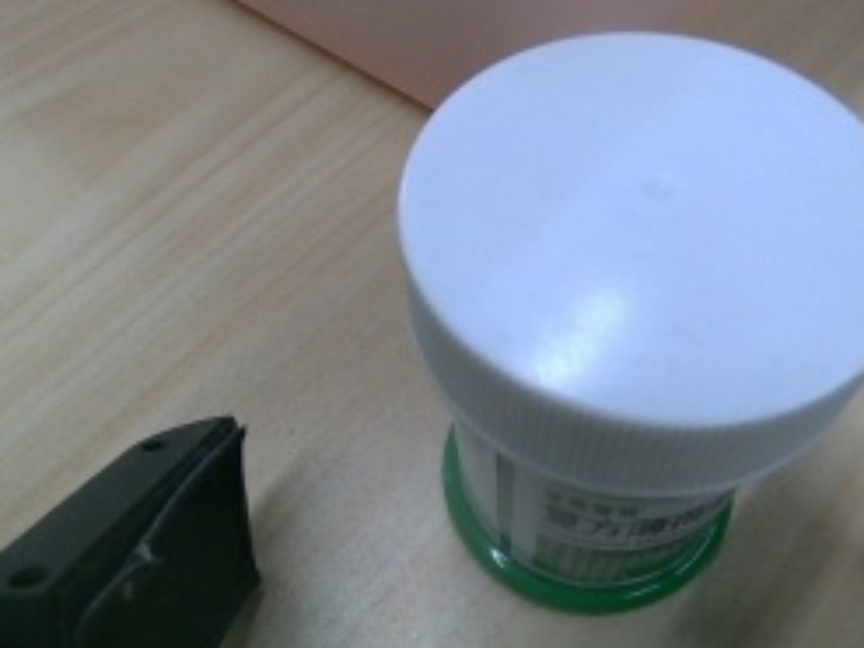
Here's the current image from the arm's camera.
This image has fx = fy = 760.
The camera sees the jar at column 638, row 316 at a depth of 5.4 centimetres.
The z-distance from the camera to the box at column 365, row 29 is 13.7 centimetres.
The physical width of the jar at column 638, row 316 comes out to 3.9 centimetres.
